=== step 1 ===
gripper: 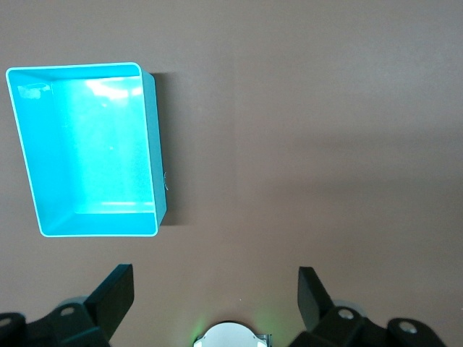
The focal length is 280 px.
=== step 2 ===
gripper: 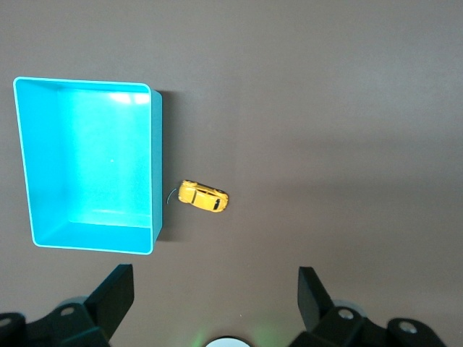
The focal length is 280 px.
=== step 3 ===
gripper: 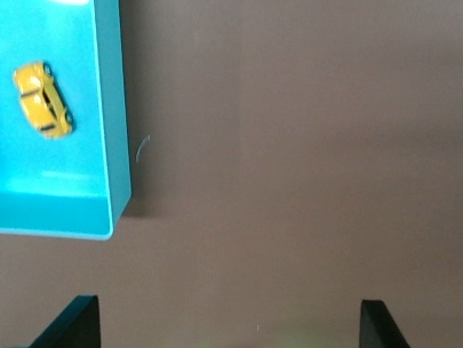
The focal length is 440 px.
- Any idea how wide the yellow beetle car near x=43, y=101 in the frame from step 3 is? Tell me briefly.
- The yellow beetle car near x=43, y=101 in the frame from step 3: about 4.9 centimeters.
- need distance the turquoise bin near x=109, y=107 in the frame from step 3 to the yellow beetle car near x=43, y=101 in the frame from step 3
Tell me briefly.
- Close to 11.1 centimeters.
